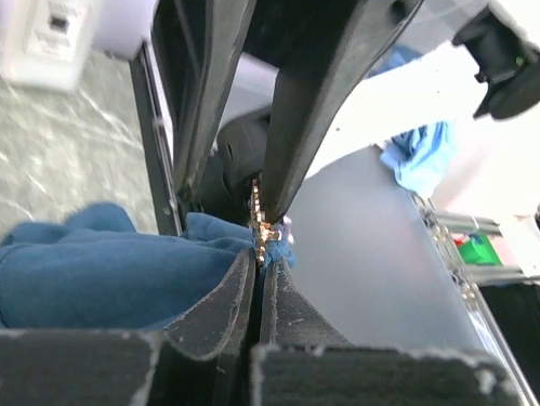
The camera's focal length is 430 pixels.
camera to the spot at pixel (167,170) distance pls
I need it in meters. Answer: Relative to the camera, the spot at pixel (167,170) sits at a depth of 0.510 meters.
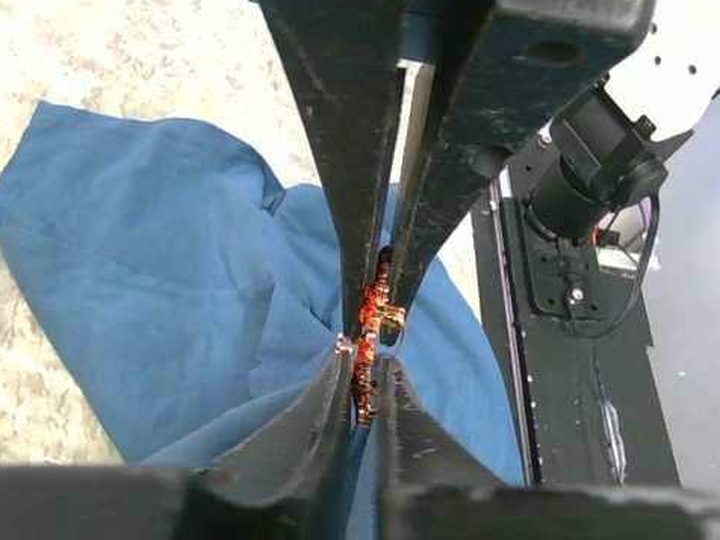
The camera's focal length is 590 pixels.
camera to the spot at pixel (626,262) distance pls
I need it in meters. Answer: Relative to the camera, the spot at pixel (626,262) sits at a depth of 0.518 meters.
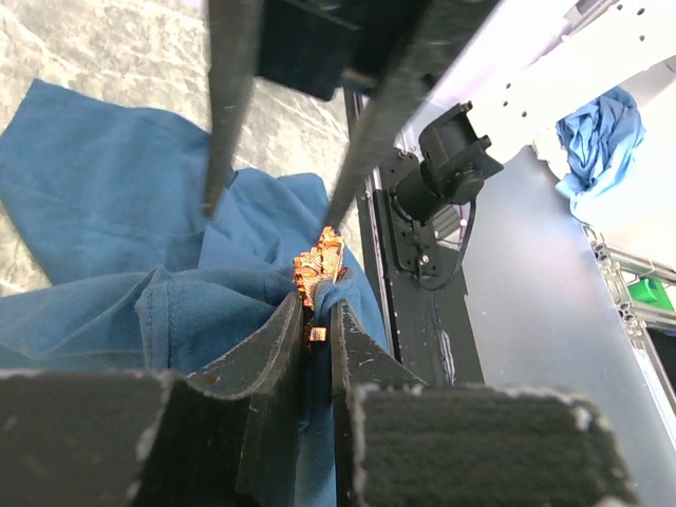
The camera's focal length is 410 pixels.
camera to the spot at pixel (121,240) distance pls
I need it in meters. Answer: Relative to the camera, the spot at pixel (121,240) sits at a depth of 0.342 meters.
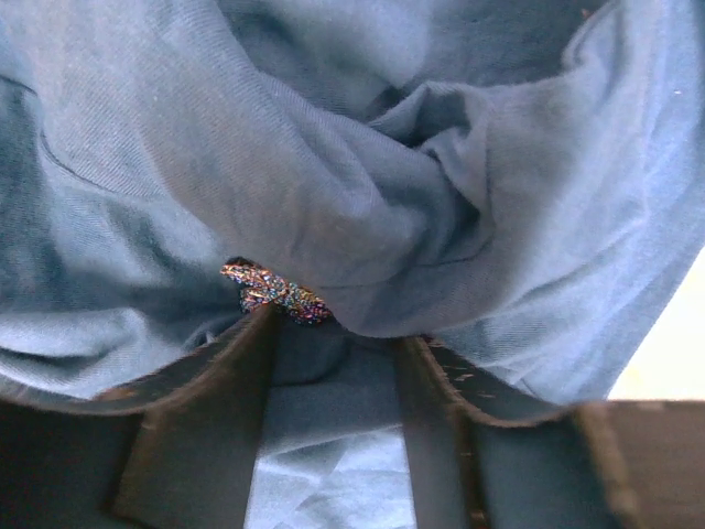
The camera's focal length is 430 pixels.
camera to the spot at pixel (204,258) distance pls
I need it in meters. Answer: Relative to the camera, the spot at pixel (204,258) sits at a depth of 0.122 meters.
